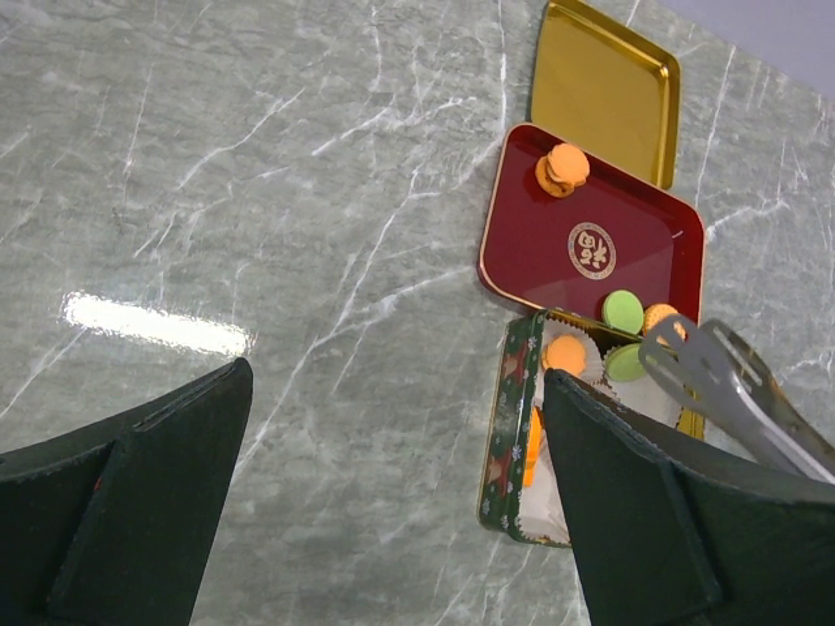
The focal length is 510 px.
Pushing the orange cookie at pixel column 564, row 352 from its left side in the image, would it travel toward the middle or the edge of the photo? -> the edge
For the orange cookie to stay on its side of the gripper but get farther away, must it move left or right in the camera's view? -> right
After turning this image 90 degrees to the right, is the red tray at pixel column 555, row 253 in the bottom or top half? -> bottom
